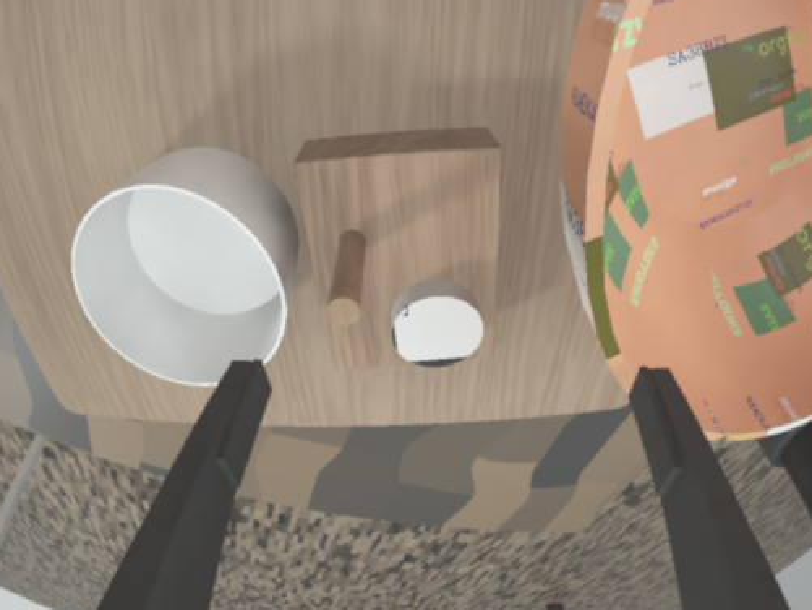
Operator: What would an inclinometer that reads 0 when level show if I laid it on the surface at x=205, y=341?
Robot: 87°
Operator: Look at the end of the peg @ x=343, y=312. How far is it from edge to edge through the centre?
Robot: 1.0 cm
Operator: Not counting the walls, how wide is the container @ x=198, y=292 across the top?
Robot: 8.5 cm
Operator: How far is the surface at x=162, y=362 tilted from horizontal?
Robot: 88°
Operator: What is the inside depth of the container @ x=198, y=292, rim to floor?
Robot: 4.4 cm
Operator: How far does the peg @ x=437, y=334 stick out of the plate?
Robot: 1.2 cm
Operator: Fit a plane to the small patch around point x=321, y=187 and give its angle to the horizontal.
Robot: 0°
